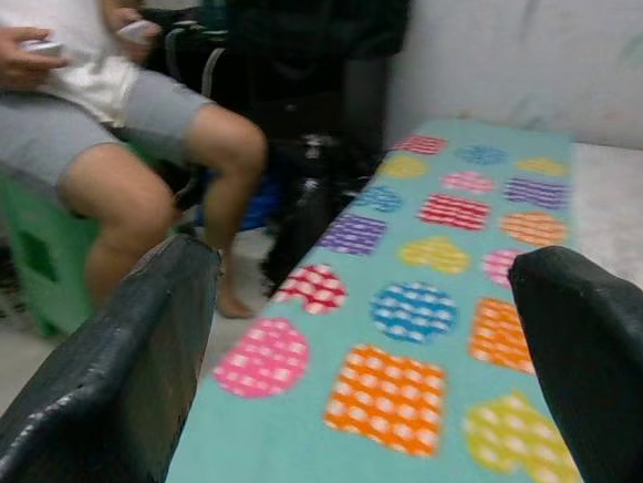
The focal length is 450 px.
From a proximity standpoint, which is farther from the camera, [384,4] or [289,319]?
[384,4]

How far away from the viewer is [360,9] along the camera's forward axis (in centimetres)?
102.9

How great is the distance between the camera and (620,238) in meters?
0.836

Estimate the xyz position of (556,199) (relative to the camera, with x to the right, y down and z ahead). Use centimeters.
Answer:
(50.3, -8.9, 95.9)

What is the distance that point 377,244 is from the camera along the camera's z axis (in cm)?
82.1

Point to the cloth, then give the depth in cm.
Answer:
[421, 345], 60.8 cm

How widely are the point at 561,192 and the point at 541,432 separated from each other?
2.159 ft

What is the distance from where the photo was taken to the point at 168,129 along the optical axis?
0.931m

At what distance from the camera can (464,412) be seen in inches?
20.32

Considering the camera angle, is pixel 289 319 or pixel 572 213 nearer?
pixel 289 319

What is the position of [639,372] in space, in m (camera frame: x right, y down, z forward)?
(0.044, 0.018, 0.062)

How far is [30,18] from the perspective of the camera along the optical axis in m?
0.785

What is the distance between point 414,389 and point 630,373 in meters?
0.512

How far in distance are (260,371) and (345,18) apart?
84.0cm

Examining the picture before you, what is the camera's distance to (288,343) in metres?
0.612

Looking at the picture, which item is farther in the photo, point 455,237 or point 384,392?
point 455,237

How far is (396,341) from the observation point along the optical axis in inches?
24.20

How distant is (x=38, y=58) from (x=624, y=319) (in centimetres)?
89.2
